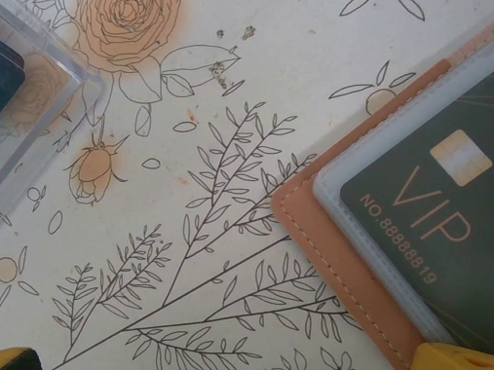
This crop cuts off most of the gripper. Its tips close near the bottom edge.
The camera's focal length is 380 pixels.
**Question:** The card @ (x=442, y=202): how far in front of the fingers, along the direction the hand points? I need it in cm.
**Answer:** 1.3

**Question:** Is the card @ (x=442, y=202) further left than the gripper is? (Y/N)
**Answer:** N.

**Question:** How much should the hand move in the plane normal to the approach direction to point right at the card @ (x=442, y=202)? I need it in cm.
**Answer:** 5.1 to the right and 3.8 up

